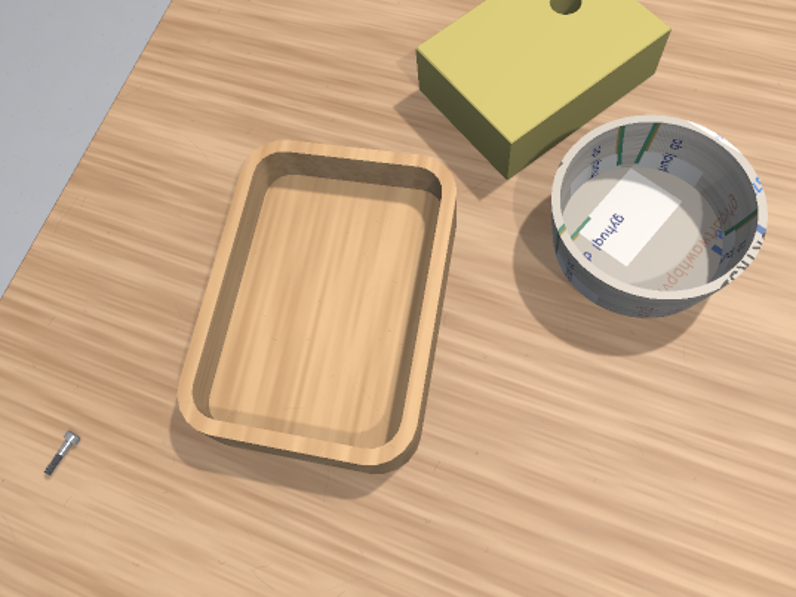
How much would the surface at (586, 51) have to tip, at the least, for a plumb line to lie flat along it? approximately 90 deg
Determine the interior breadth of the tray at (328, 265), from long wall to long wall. approximately 2.9 in
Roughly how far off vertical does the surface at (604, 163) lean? approximately 8 deg
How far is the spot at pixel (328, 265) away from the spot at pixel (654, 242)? approximately 4.8 in
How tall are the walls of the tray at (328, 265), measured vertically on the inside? approximately 0.7 in
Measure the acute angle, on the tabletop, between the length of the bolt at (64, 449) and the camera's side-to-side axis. approximately 60 deg
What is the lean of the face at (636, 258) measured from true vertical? approximately 90 deg
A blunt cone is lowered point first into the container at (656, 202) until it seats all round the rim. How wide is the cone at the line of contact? approximately 2.5 in
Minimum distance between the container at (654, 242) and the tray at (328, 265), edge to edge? approximately 1.3 in
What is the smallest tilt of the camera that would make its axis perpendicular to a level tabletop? approximately 20 deg
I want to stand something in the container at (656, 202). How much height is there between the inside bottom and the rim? approximately 1.1 in
